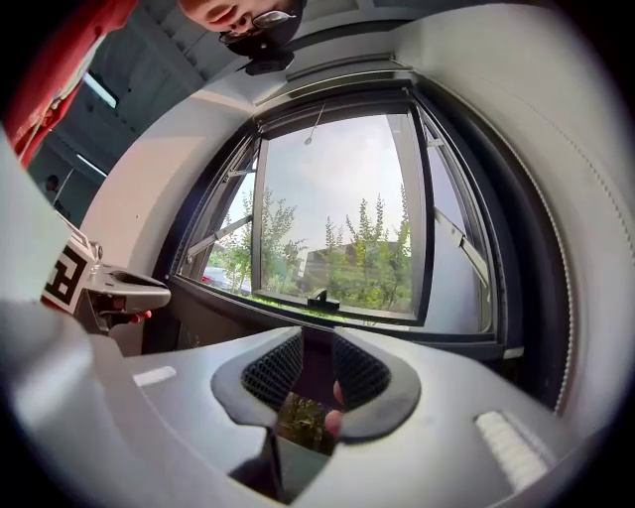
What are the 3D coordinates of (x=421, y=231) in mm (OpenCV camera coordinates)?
(328, -74, 415)

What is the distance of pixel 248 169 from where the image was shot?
0.580 m

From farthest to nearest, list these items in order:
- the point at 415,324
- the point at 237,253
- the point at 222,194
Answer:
the point at 237,253, the point at 222,194, the point at 415,324

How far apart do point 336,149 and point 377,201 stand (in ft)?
0.888

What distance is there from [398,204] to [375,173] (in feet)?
0.461

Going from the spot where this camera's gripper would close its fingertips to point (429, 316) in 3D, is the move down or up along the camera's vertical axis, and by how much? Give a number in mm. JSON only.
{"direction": "down", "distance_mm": 135}

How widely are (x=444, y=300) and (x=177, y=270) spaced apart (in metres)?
0.750

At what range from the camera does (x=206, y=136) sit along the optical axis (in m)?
0.383

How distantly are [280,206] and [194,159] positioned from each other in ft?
1.210

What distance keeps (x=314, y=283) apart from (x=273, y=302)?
0.198 meters

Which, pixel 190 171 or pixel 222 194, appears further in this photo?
pixel 222 194

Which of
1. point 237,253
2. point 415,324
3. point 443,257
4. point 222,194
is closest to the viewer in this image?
point 443,257

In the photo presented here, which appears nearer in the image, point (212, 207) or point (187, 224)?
point (187, 224)

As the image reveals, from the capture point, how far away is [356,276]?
1.699ft

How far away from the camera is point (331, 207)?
1.765 ft

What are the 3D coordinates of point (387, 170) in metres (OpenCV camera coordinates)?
(0.249, -0.300, 0.460)

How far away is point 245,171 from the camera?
56.6cm

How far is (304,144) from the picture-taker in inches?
22.21

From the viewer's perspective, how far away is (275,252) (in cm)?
63.2

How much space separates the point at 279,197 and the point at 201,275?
0.430 meters

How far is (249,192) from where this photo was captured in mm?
615

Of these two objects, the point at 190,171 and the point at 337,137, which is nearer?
the point at 190,171

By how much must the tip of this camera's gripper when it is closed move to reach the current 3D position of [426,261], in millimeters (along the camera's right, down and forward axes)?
(333, -35, 284)

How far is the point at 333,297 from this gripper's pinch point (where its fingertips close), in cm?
46.0

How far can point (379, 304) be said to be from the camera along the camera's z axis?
489 millimetres

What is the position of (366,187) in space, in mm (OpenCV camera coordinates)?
(176, -241, 490)

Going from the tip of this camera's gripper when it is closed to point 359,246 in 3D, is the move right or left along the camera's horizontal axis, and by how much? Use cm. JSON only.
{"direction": "right", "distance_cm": 15.6}
